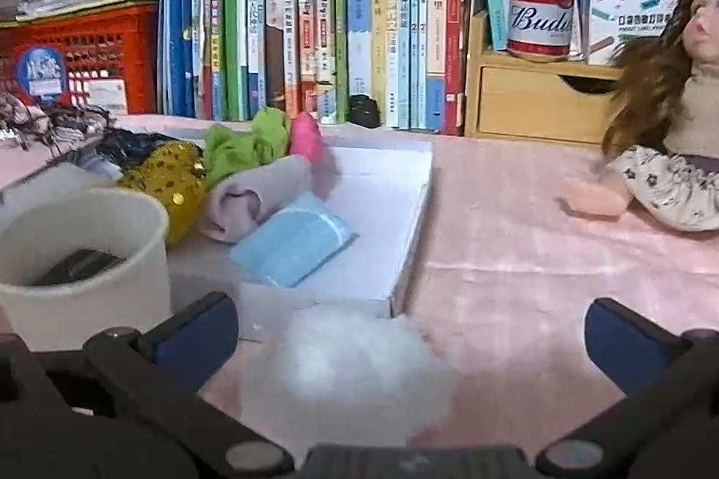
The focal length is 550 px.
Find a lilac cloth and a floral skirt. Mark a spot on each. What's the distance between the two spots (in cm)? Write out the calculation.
Lilac cloth: at (248, 197), depth ≈ 31.6 cm
Floral skirt: at (690, 193), depth ≈ 37.4 cm
Gap across the image ≈ 30.4 cm
Depth gap = 37.4 − 31.6 = 5.8 cm
Straight-line distance = √(gap across the image² + depth gap²) = √(30.4² + 5.8²) = 30.9 cm
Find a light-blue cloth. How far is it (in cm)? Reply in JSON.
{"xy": [302, 236], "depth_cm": 31.2}
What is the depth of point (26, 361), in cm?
6.6
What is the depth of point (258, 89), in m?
0.62
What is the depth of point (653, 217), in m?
0.39
